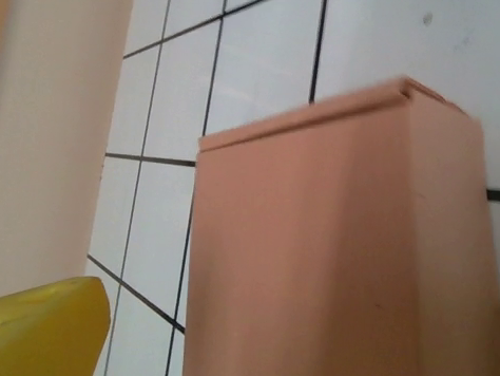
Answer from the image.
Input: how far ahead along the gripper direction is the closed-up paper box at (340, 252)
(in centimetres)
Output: Roughly 2.1 centimetres ahead of the tips.
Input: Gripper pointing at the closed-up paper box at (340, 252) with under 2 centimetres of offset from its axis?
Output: Yep
